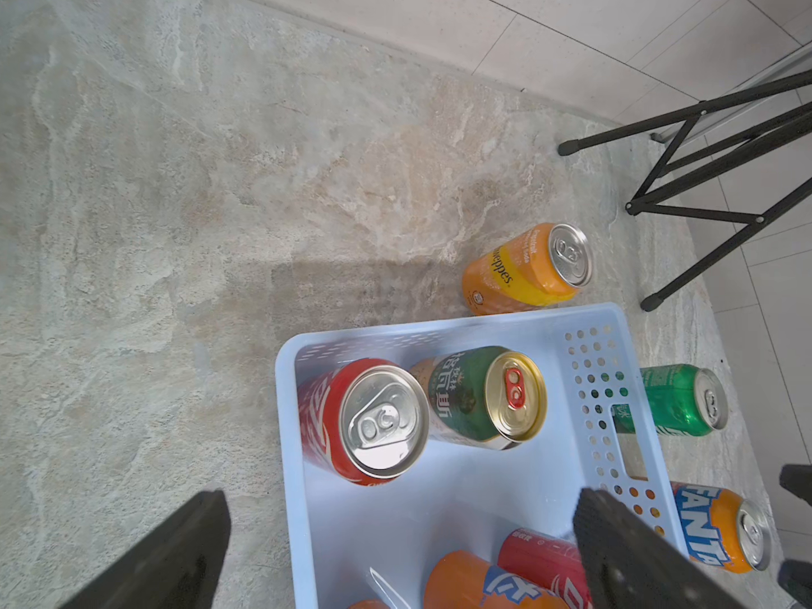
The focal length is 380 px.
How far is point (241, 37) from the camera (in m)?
0.338
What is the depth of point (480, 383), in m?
0.236
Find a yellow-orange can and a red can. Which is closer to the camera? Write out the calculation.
Yellow-orange can: at (533, 273), depth ~ 30.4 cm
Red can: at (365, 418), depth ~ 19.2 cm
Compare the depths: 19.2 < 30.4
Closer to the camera: red can
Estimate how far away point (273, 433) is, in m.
0.274
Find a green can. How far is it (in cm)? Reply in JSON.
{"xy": [484, 386], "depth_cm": 23.3}
